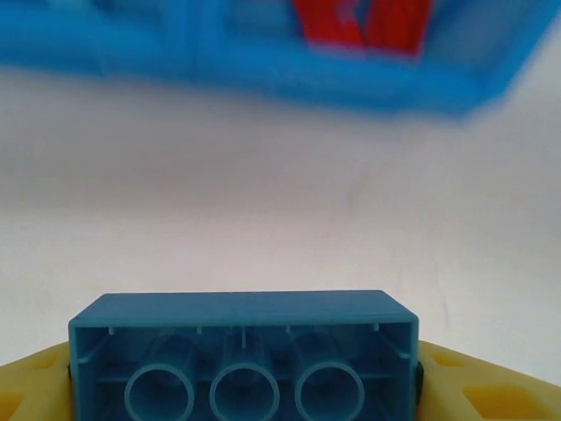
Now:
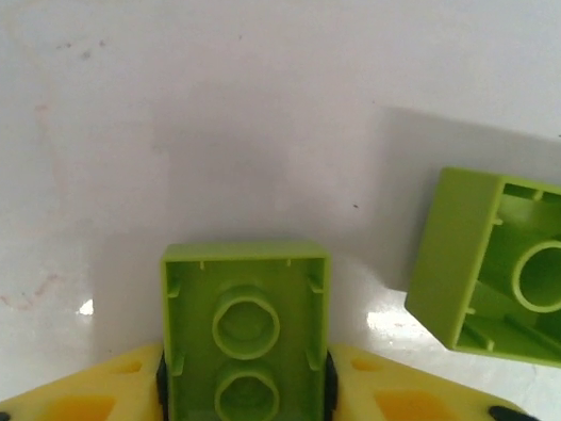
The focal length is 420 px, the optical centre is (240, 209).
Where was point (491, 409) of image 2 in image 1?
on the gripper
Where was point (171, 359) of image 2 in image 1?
on the gripper
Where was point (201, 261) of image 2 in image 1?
moved
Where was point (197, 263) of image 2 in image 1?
moved
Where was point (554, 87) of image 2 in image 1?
out of view
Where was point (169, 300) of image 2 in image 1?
moved
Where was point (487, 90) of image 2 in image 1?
out of view
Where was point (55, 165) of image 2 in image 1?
out of view
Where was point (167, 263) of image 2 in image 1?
moved
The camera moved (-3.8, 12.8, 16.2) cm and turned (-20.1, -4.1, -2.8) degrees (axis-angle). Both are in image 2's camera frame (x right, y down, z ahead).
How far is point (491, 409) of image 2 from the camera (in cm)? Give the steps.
Match in image 1: it moves with the camera, so can't triangulate
Depth ≈ 6.2 cm
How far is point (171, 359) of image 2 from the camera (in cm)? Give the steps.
Match in image 1: it moves with the camera, so can't triangulate
Depth ≈ 7.7 cm
